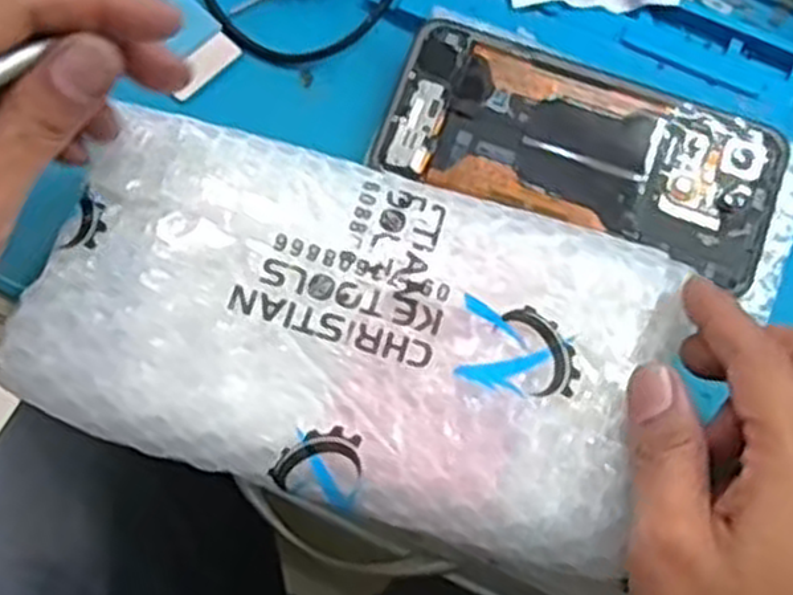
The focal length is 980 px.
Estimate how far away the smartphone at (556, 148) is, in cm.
40.4
